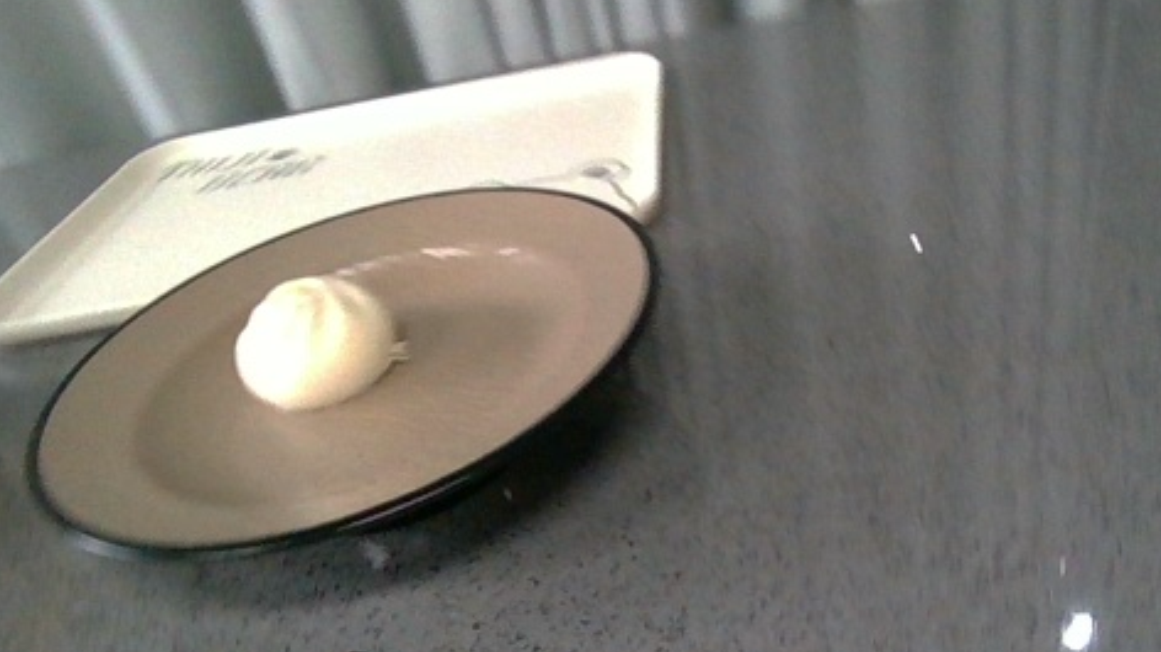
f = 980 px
Side to side, the width of the small white bun is about 2.3 inches.
The cream tray at (397, 156) lies at a distance from the grey-brown plate at (495, 333) of about 11.9 inches.
Of the cream tray and the grey-brown plate, the one farther from the camera is the cream tray.
The camera sees the small white bun at a depth of 13.7 inches.
